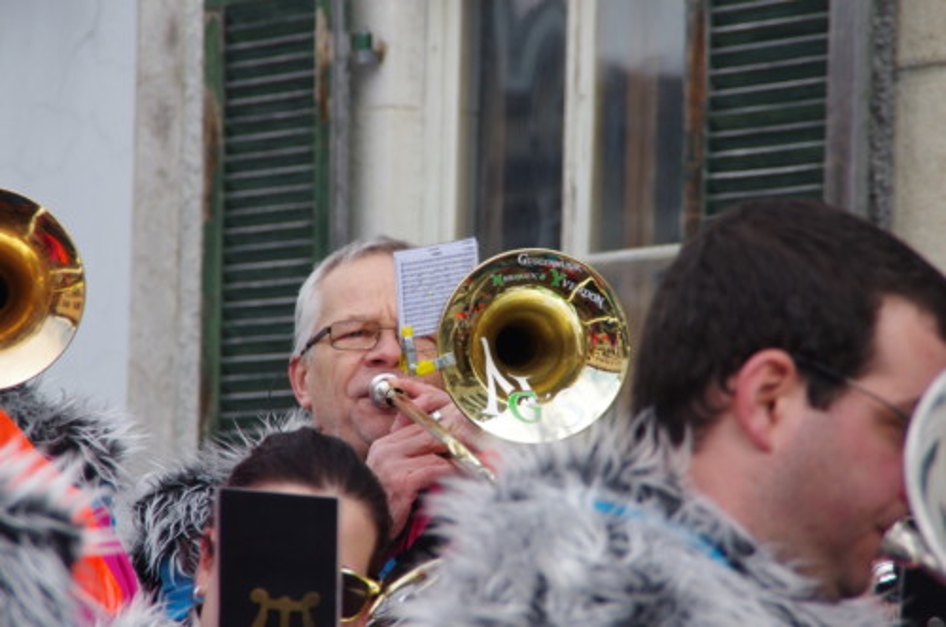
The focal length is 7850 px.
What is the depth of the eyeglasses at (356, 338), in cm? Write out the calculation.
Opposite edges: (295, 354), (434, 348)
True size ≈ 15.8 cm
Size in the image = √((434 − 295)² + (354 − 348)²) = 139 px
Distance from the camera = focal length × true size / size in the image = 7850 × 15.8 / 139 = 892.3 cm
